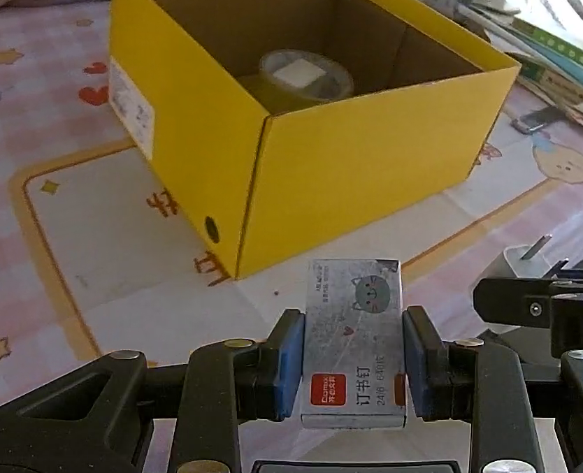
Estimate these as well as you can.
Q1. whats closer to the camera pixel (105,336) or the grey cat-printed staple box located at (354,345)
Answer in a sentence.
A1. Out of pixel (105,336) and the grey cat-printed staple box located at (354,345), closest to the camera is the grey cat-printed staple box located at (354,345).

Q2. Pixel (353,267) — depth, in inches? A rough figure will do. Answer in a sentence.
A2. The camera sees pixel (353,267) at a depth of 6 in.

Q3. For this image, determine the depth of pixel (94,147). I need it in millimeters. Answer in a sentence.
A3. Pixel (94,147) appears at a camera distance of 380 mm.

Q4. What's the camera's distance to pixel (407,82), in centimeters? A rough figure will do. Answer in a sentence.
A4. The z-distance from the camera to pixel (407,82) is 46 cm.

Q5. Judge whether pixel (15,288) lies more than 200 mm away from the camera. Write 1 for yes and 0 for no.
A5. 1

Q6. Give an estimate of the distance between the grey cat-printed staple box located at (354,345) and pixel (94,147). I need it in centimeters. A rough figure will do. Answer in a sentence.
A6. The real-world distance between the grey cat-printed staple box located at (354,345) and pixel (94,147) is approximately 31 cm.

